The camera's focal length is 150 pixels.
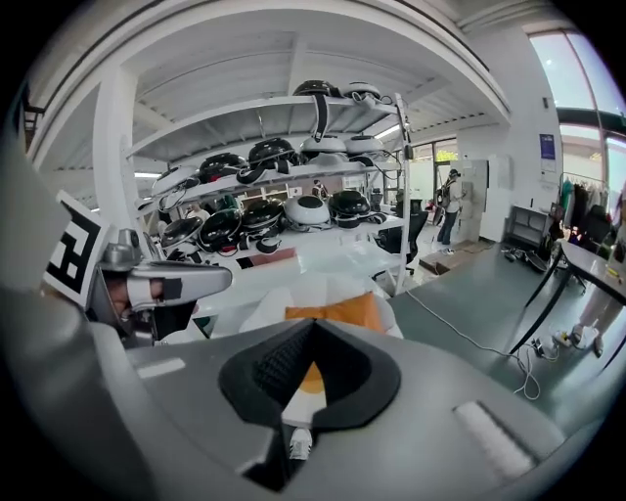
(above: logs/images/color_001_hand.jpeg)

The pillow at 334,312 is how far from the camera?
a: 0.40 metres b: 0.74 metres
b
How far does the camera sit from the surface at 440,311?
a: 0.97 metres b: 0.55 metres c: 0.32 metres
a
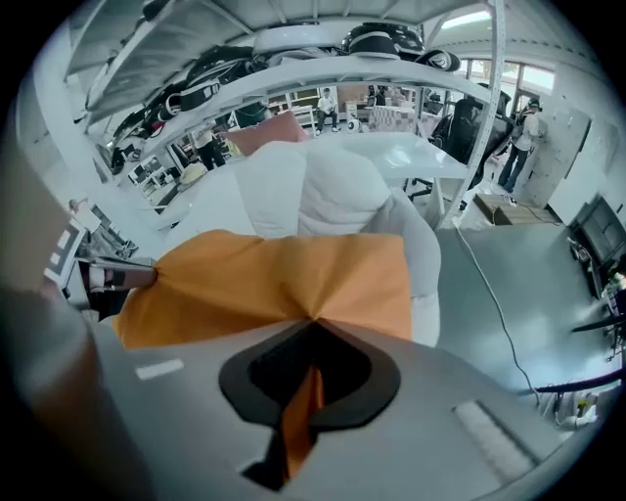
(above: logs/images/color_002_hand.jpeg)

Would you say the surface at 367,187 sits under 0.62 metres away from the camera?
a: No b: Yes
b
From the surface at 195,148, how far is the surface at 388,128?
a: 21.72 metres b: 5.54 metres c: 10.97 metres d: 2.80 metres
d
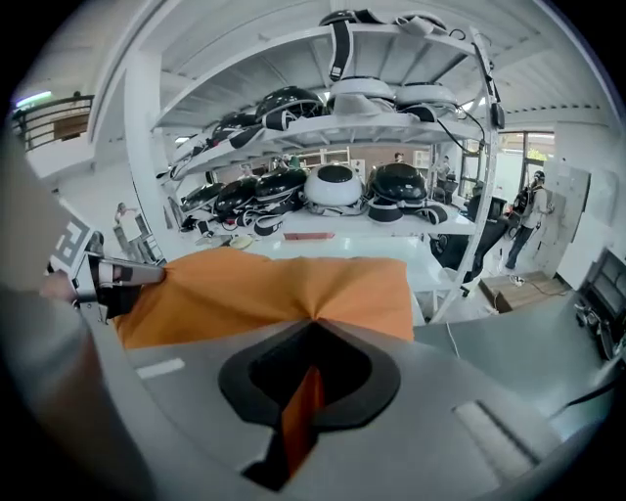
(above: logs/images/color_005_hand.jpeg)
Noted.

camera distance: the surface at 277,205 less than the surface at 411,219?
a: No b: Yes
a
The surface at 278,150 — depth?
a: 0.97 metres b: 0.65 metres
a
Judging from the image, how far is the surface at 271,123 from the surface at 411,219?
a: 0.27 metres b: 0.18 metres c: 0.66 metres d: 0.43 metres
c
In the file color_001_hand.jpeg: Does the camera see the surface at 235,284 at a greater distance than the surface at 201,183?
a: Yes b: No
a
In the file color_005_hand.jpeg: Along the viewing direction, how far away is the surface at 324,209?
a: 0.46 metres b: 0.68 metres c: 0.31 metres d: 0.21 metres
b
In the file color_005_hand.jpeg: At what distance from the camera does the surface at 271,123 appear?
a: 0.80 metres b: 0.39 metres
b
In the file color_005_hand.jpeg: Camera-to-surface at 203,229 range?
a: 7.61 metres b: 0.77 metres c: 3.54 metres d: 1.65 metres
b
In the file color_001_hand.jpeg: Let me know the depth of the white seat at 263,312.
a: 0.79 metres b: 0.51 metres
a
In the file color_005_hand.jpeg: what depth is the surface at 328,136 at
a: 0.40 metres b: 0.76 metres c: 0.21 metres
b
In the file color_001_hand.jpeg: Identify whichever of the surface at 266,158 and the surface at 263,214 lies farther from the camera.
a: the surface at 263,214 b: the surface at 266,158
a
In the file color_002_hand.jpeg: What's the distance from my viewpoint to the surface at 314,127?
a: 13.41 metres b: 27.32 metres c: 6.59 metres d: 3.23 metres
d
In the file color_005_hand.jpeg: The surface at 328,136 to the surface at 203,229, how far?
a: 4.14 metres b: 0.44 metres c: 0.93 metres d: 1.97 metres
c
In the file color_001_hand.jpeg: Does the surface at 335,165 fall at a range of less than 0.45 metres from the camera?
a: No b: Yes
a
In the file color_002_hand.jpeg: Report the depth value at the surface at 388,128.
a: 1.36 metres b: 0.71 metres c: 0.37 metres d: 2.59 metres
a
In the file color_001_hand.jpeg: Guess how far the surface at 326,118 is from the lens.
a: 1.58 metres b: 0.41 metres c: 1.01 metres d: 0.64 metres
d
